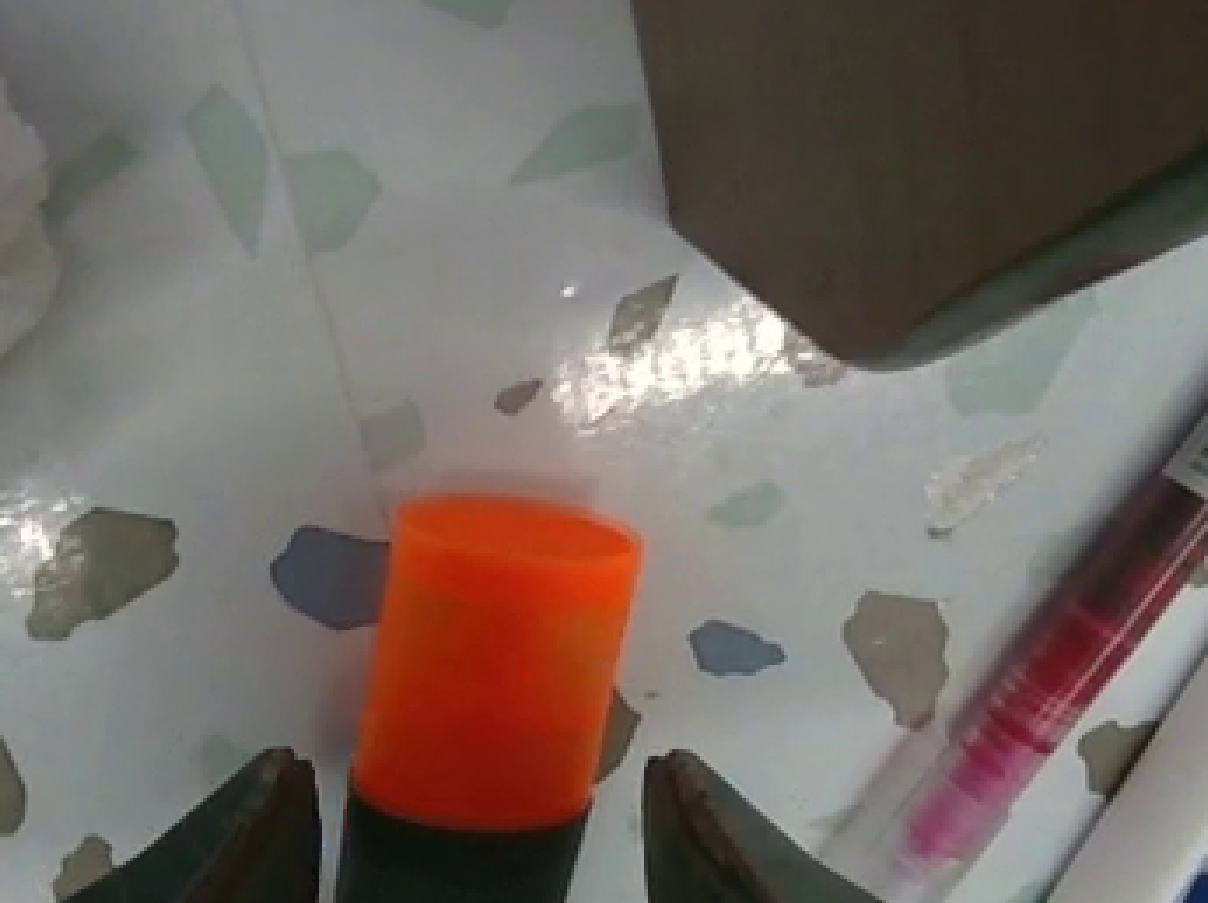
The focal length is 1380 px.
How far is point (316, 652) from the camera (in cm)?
15.5
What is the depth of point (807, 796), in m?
0.174
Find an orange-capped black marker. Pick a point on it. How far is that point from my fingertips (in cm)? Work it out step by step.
Where the fingertips would meet: pixel (476, 785), depth ≈ 14.9 cm
Orange-capped black marker: pixel (505, 589), depth ≈ 13.5 cm
Ahead = object depth − fingertip depth = 13.5 − 14.9 = -1.4 cm
Right of the fingertips ≈ 0.3 cm
Down from the fingertips ≈ -2.1 cm
Total distance = √(ahead² + right² + down²) = √((-1.4)² + 0.3² + (-2.1)²) = 2.5 cm
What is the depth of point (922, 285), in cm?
8.5
